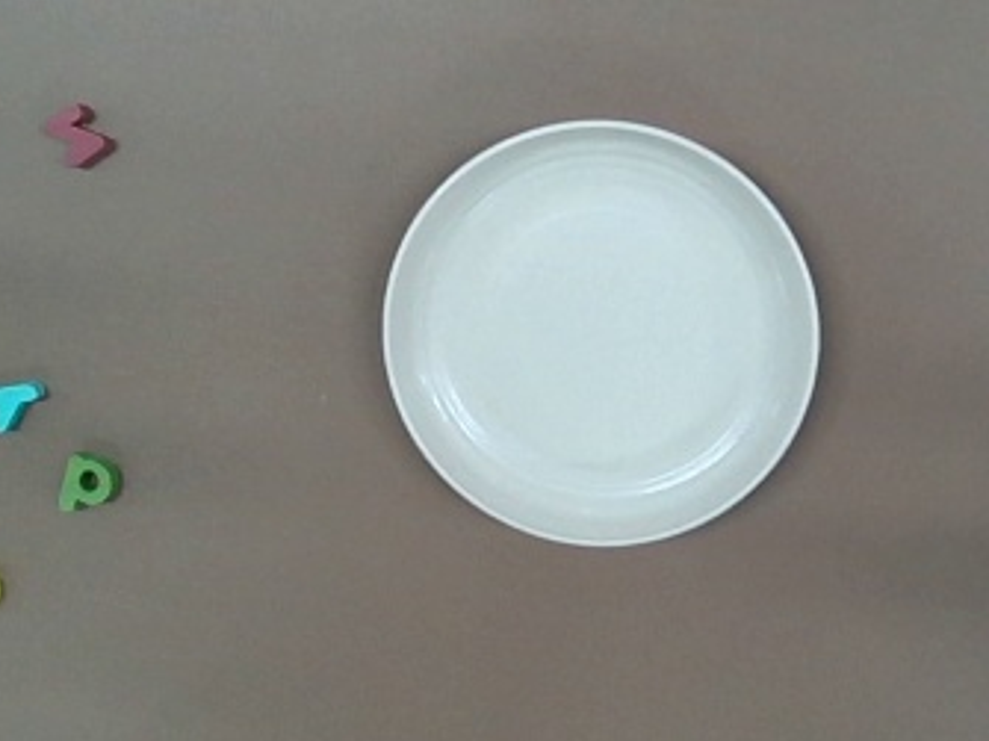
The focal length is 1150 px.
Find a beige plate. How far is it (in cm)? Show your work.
Pixel: (600, 332)
Endpoints: (382, 335), (819, 335)
Size in pixels = 819 - 382 = 437 px
Actual size: about 20.0 cm
Distance from the camera = focal length * actual size / size in pixels = 1150 * 20.0 / 437 = 52.6 cm
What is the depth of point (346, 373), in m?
0.559
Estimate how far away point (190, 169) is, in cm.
53.8
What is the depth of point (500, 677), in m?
0.594
